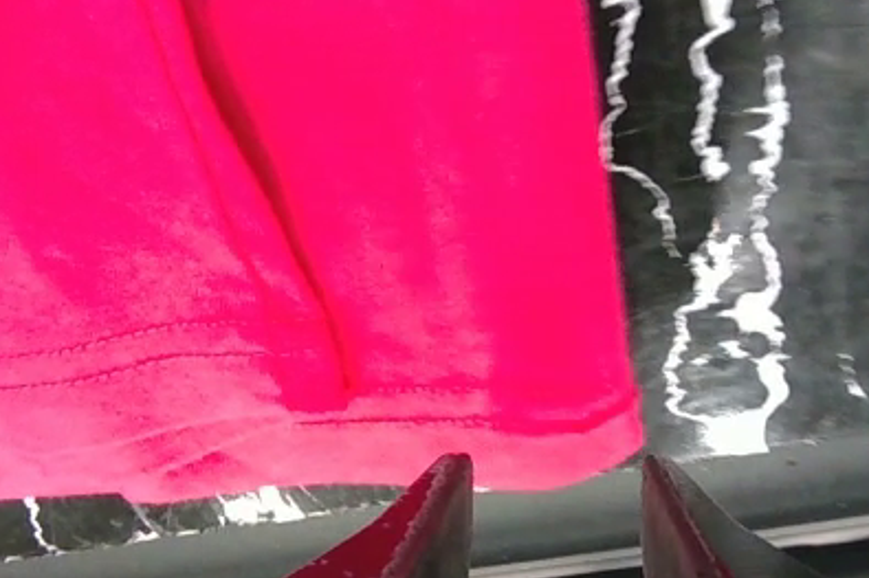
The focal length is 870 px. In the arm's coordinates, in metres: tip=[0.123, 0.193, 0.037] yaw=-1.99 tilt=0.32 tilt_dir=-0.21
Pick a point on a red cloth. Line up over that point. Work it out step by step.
Red cloth: pixel (229, 187)
Spot straight below the gripper: (561, 409)
Error right in the image ≈ -0.055 m
Error up in the image ≈ 0.045 m
Image right, in the arm's axes = (cos(yaw), sin(yaw)) = (cos(-1.99), sin(-1.99)) = (-0.407, -0.913)
Image up, in the arm's axes = (-sin(yaw), cos(yaw)) = (0.913, -0.407)
Move = error right × image right + error up × image up = -0.055 × (-0.407, -0.913) + 0.045 × (0.913, -0.407) = (0.063, 0.032) m
Target = tip + move = (0.123, 0.193) + (0.063, 0.032) = (0.186, 0.225) m
Length of the move = √(0.063² + 0.032²) = 0.071 m
Lined up before moving (within 0.02 m)? 0.071 ≥ 0.02, so no
